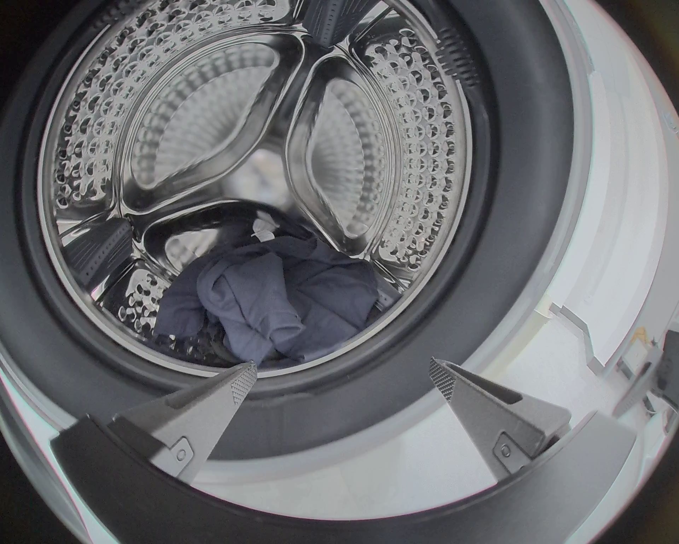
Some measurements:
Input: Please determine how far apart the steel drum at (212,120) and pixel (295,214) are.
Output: 193mm
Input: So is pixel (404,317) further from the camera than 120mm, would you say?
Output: yes
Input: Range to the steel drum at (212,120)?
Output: 174mm
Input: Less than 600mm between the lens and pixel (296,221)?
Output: yes
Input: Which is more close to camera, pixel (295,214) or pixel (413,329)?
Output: pixel (413,329)
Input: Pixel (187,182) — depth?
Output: 203mm
